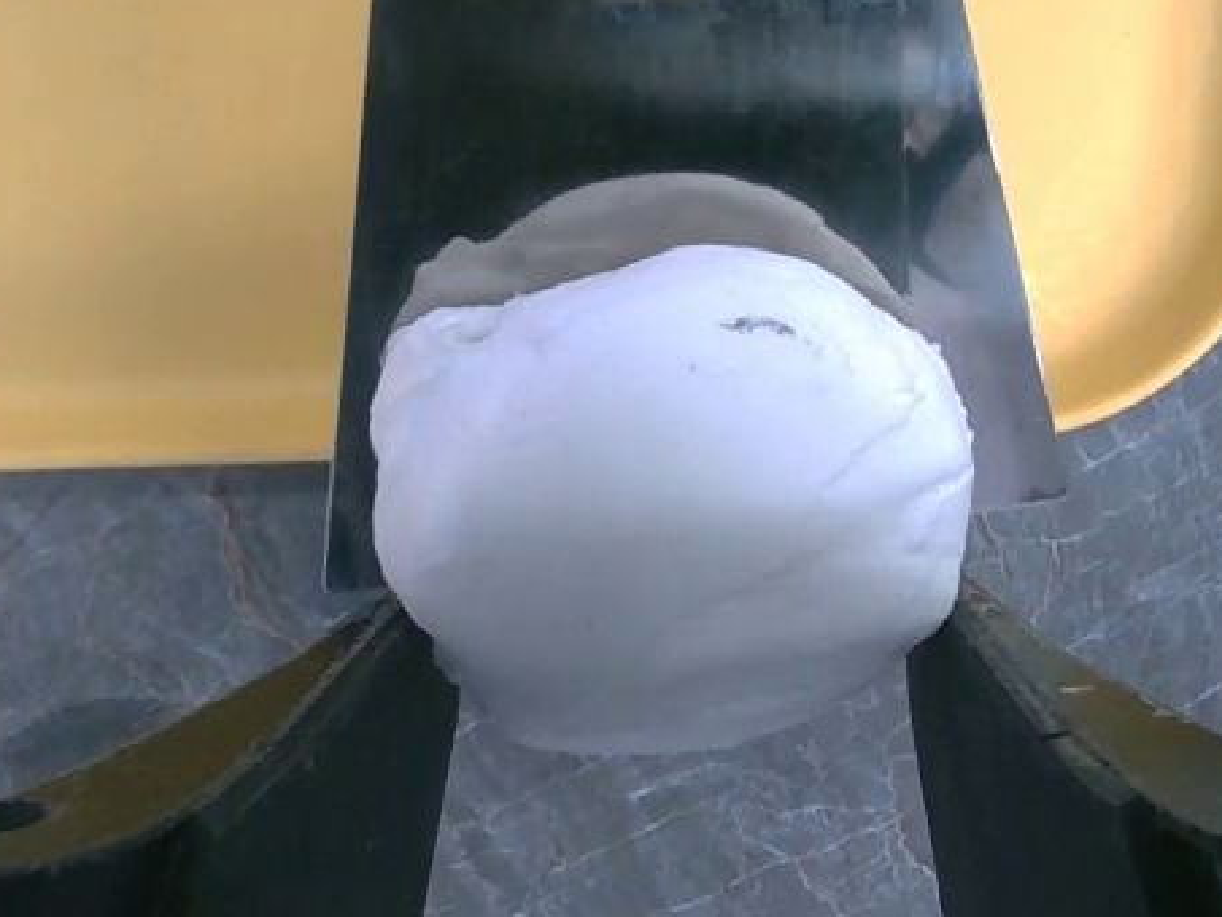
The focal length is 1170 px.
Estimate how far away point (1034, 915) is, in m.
0.09
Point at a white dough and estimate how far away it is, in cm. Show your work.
Pixel: (673, 435)
Edges: (385, 572), (967, 430)
Size in pixels = √((967 - 385)² + (572 - 430)²) = 599 px
True size ≈ 6.0 cm
Depth = focal length · true size / size in pixels = 1170 · 6.0 / 599 = 11.7 cm
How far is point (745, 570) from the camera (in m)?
0.12
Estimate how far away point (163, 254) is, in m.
0.16
